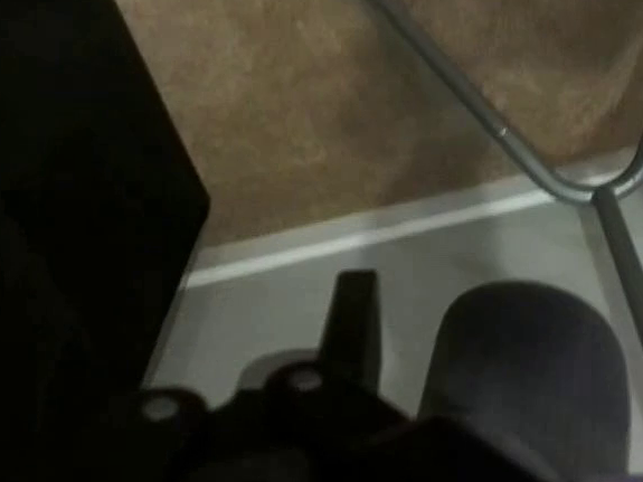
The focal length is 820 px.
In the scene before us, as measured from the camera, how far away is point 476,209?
1.289 meters

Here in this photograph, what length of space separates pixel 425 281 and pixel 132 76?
49.8 cm

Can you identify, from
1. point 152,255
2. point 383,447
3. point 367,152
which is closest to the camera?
point 383,447

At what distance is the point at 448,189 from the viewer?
4.266ft

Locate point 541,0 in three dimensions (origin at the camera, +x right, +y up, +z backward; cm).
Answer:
(30.2, 33.2, -109.3)

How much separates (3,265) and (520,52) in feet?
2.347

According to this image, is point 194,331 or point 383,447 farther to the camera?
point 194,331

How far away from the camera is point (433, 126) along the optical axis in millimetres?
1231

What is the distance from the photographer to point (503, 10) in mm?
1108

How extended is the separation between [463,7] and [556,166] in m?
0.305

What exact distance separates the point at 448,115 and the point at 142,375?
0.562m

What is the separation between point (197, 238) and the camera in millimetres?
1265

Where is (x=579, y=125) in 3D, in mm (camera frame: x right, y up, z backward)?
(394, 177, -1208)

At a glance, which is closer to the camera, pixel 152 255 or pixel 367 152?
pixel 152 255

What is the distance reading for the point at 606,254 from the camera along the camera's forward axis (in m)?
1.111

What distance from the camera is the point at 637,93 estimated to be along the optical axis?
1.163m

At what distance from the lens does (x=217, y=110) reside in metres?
1.247

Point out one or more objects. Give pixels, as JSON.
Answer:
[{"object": "dark grey cap", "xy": [532, 371]}]
